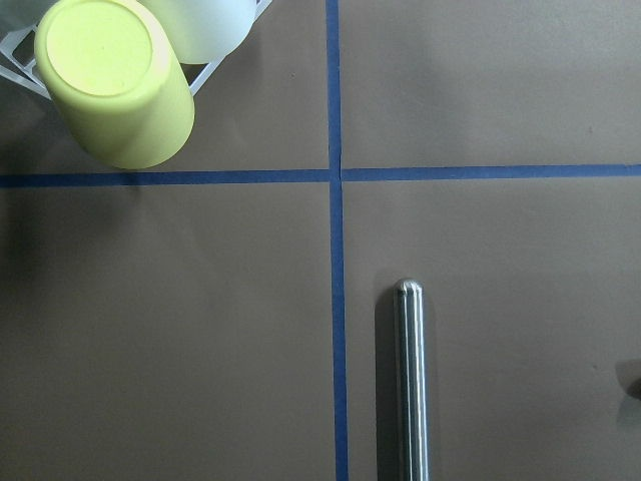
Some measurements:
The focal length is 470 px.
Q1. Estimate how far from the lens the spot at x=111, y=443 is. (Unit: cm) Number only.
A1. 35.7

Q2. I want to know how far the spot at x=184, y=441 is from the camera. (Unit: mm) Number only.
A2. 360

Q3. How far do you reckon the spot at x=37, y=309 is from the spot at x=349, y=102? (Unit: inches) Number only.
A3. 11.3

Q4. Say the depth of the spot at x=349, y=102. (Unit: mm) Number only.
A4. 362

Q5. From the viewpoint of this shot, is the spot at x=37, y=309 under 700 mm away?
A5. Yes.

